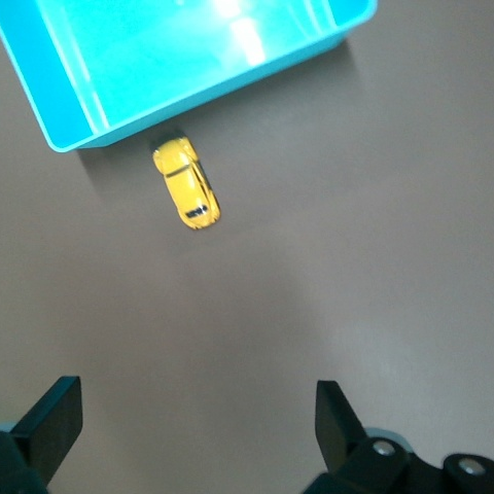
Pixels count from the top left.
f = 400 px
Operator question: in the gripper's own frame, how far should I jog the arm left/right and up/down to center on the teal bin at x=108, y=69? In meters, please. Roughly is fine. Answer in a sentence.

To line the gripper up with the teal bin at x=108, y=69 in its own frame, it should move 0.13 m to the left and 0.25 m up.

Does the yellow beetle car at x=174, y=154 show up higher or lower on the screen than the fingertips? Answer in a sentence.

In the photo, the yellow beetle car at x=174, y=154 appears higher than the fingertips.

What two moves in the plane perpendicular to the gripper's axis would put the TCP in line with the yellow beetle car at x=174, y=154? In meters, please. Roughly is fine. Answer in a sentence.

To line the gripper up with the yellow beetle car at x=174, y=154 in its own frame, it should move 0.05 m to the left and 0.15 m up.

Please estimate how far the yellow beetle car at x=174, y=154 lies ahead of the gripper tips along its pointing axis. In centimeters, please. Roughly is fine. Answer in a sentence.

Depth-wise, along the approach, the yellow beetle car at x=174, y=154 lies in front of the fingers by 30 cm.

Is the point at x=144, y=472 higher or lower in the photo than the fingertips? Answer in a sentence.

In the photo, the point at x=144, y=472 appears lower than the fingertips.

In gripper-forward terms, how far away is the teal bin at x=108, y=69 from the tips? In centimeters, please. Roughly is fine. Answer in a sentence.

The remaining forward travel before the fingers are even with the teal bin at x=108, y=69 is 32 cm.

